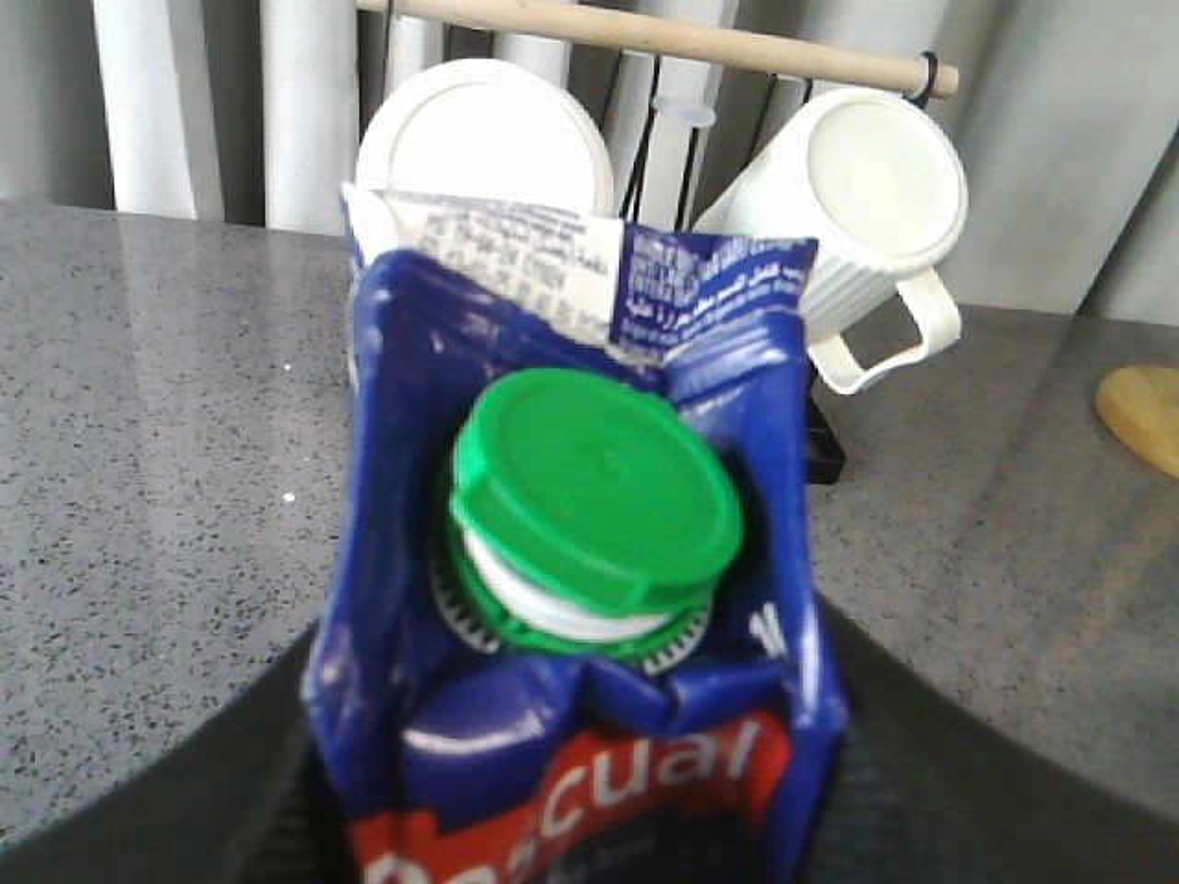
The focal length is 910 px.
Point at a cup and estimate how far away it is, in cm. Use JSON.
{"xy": [861, 175], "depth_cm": 33.0}
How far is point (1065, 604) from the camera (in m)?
0.390
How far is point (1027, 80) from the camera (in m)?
0.549
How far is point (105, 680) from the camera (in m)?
0.279
